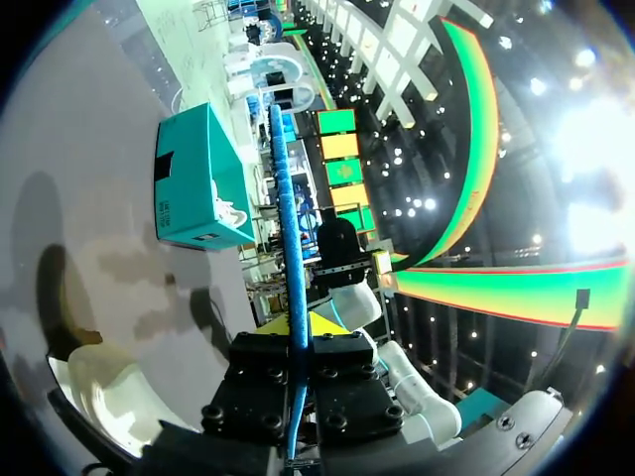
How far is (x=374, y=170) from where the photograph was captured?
22.930 ft

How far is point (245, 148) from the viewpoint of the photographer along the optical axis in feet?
16.402

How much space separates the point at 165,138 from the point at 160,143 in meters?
0.016

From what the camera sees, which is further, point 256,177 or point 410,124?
point 256,177

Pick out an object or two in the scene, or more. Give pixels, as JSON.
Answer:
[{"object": "insole", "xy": [286, 217]}, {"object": "shoe", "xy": [230, 213]}]

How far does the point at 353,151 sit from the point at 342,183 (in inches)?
53.52

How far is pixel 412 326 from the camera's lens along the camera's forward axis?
20.268ft

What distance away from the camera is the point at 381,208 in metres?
7.037

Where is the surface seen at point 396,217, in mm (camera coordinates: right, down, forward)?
(2757, -645, 6397)

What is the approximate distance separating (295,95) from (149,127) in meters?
6.469

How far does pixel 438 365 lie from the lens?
4.879 m

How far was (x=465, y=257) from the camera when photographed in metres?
4.136

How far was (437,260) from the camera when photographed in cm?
510.9

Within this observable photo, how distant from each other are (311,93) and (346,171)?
2.987m

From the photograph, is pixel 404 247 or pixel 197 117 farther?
pixel 404 247

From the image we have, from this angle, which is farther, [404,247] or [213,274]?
[404,247]

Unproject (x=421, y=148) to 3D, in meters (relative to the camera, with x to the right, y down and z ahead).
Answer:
(2.967, -2.410, 4.741)

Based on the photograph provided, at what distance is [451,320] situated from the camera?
449.1 centimetres
